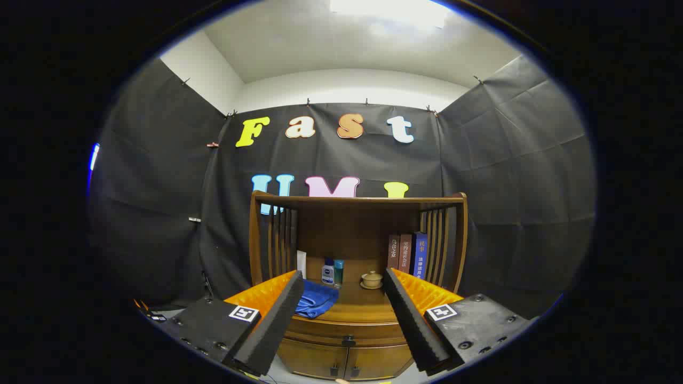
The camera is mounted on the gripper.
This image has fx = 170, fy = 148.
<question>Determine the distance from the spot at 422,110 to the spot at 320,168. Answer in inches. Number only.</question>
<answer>42.9</answer>
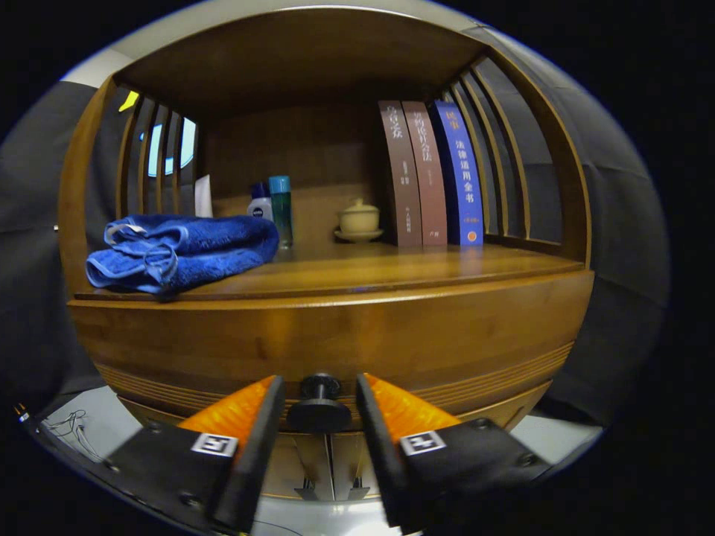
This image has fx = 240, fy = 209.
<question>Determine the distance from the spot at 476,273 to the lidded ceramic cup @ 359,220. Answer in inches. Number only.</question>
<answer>10.2</answer>
